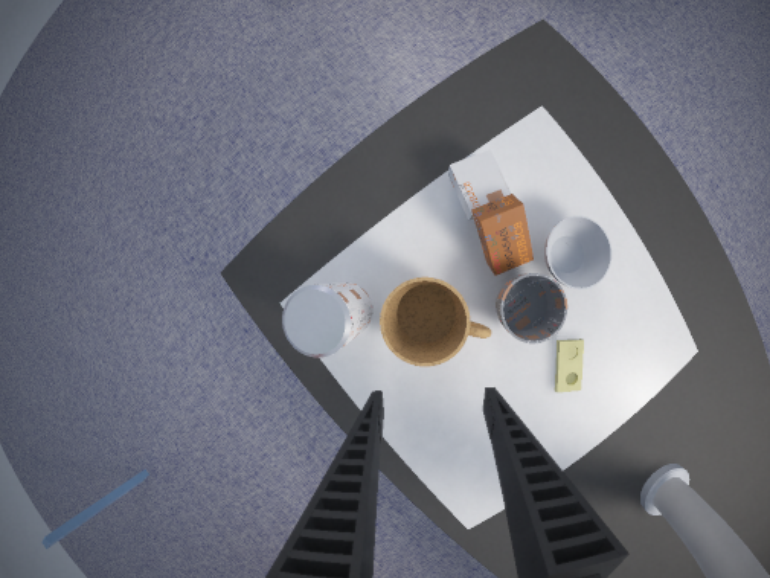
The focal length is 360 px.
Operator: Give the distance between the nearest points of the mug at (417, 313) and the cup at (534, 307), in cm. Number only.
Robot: 1.4
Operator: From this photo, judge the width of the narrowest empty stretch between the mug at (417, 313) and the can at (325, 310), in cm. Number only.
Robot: 2.1
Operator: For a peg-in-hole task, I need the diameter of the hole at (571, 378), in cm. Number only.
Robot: 1.7
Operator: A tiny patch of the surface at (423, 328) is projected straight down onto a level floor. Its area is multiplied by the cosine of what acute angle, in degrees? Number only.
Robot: 0
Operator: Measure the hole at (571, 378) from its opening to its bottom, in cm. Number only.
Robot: 0.8
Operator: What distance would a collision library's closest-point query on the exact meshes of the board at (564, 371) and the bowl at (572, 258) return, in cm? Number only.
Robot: 6.9
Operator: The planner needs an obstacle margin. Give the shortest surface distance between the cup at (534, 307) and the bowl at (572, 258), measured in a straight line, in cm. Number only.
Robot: 0.6
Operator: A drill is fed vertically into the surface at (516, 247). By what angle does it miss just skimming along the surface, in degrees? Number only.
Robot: 52
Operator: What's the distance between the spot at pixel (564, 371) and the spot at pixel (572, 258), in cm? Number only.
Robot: 13.9
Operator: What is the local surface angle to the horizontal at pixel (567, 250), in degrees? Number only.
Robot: 0
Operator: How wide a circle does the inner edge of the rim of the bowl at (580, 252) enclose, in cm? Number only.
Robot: 7.9
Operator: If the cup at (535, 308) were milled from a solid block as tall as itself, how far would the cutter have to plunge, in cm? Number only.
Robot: 5.2
